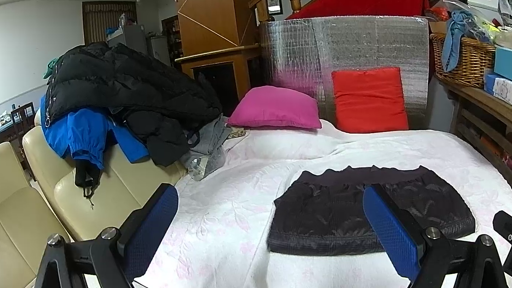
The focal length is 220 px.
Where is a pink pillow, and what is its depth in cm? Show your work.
Location: (262, 106)
Opposite edges: (237, 105), (317, 107)
Size in pixels = sqrt((317 - 237)**2 + (107 - 105)**2) = 80 px
Real size ~ 36.2 cm
Distance = focal length * real size / size in pixels = 220 * 36.2 / 80 = 99.6 cm
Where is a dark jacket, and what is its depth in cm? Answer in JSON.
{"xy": [159, 101], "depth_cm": 70.1}
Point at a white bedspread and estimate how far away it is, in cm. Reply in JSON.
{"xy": [214, 262], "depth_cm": 44.9}
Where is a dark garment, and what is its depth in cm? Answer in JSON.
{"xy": [319, 217], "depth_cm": 51.9}
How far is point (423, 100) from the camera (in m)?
1.117
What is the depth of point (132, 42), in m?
3.197
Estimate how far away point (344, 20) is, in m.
1.112
